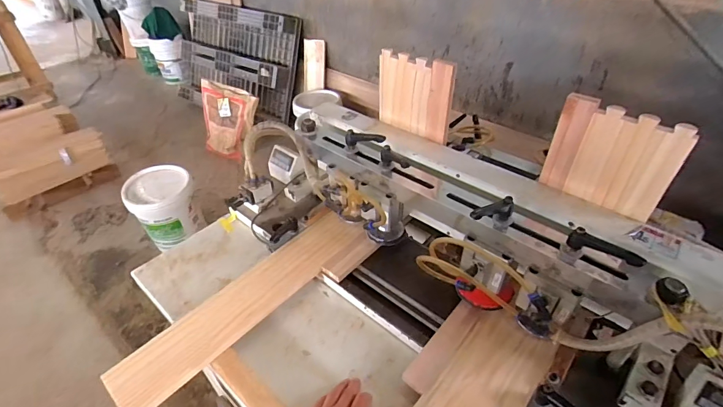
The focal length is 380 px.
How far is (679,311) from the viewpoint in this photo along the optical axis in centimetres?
46.7

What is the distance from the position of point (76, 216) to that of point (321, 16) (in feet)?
5.923

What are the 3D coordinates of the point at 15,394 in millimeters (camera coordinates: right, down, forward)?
(-1263, 695, 1382)

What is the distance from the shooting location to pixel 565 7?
145.7 centimetres

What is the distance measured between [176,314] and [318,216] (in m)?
0.339

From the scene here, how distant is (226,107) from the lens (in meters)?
2.376

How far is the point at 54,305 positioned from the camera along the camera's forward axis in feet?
5.484

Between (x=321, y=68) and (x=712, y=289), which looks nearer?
(x=712, y=289)

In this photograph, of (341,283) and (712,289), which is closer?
(712,289)

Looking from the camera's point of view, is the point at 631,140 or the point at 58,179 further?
the point at 58,179

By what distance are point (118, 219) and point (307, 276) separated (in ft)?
6.008

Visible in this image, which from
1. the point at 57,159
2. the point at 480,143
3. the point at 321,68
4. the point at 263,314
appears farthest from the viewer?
the point at 321,68

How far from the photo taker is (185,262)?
814 mm

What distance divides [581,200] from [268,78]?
2276 mm

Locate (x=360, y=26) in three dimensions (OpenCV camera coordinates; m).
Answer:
(-0.005, -1.015, 2.177)

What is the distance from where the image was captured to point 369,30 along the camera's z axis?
2.150m

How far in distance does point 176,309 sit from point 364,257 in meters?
0.380

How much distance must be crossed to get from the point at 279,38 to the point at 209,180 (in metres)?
1.017

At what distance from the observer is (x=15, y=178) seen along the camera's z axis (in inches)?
77.54

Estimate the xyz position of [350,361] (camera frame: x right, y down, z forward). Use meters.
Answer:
(-0.019, 0.267, 0.641)

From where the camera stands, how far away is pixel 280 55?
2.522m

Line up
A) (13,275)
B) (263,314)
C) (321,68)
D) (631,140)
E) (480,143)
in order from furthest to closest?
(321,68)
(13,275)
(480,143)
(263,314)
(631,140)

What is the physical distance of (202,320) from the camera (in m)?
0.662
